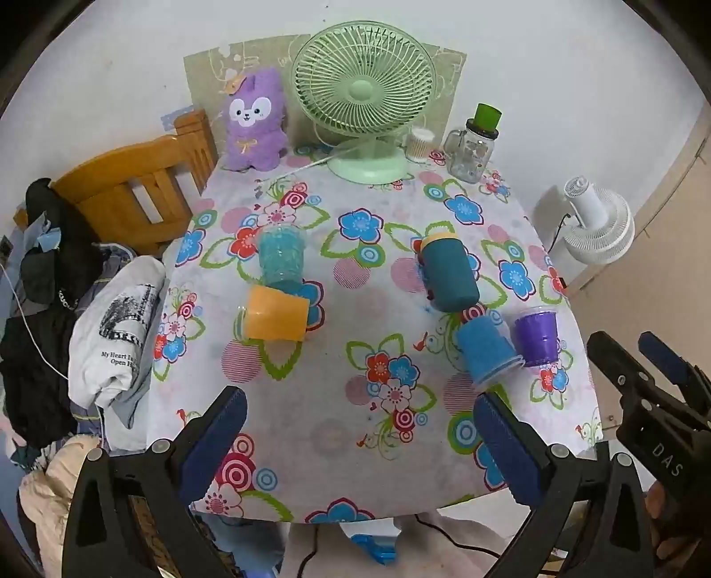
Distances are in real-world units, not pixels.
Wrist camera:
Judging from the image, how far is the spot at pixel column 285, row 103 from the spot at pixel column 393, row 516?
Answer: ~71.1 centimetres
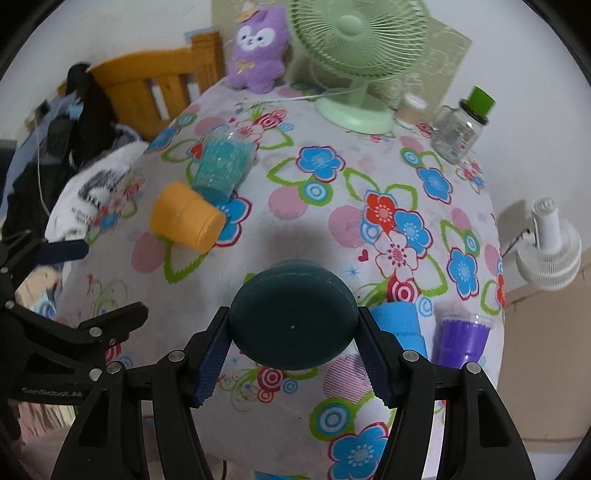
Judging from the image, how far is the spot at pixel column 191, row 257 from the spot at pixel column 149, row 237?
Answer: ~7.6 centimetres
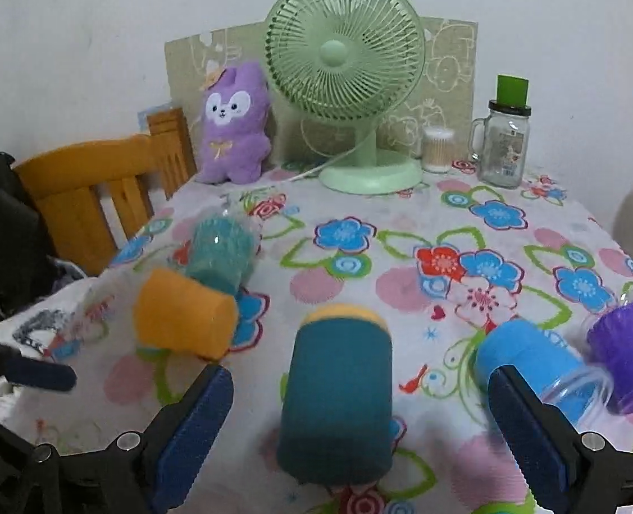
Judging from the image, how far is the spot at pixel column 141, row 40 from the spot at pixel column 291, row 140?
Answer: ~41.1 centimetres
